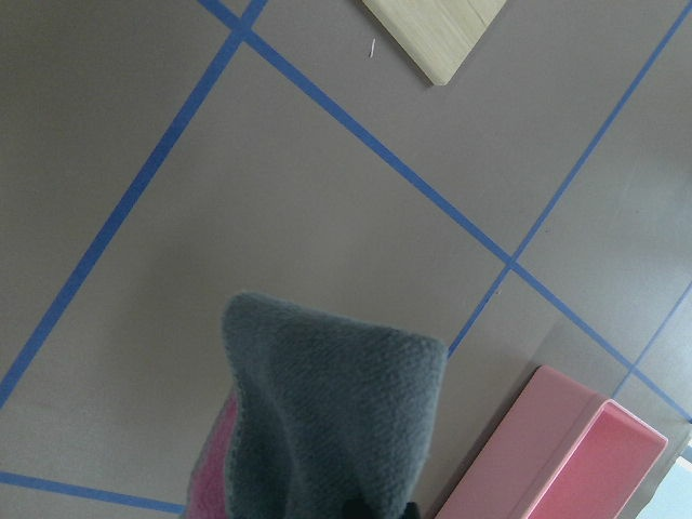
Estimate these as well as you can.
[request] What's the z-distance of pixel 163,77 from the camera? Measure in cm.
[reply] 35.4 centimetres.
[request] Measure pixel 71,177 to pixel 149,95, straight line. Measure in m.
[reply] 0.079 metres.
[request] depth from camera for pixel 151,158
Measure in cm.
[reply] 36.9 centimetres.
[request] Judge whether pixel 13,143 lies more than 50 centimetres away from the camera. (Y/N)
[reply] N.
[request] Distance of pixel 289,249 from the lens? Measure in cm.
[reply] 45.0 centimetres.
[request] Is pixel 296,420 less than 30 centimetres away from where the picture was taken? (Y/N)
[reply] Y.
